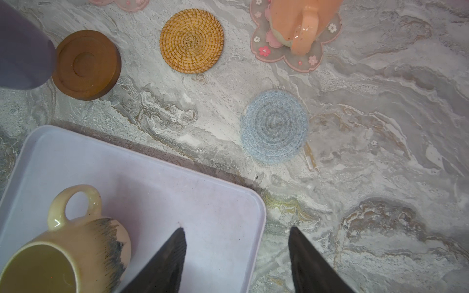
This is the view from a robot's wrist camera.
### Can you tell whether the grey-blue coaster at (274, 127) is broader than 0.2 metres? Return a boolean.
False

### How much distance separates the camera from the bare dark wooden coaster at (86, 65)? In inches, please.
Approximately 10.7 inches

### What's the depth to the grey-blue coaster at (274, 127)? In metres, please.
Approximately 0.256 metres

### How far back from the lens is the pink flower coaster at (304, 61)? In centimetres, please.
Approximately 27.0 centimetres

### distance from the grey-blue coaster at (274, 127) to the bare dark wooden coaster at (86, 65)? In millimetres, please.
Approximately 323 millimetres

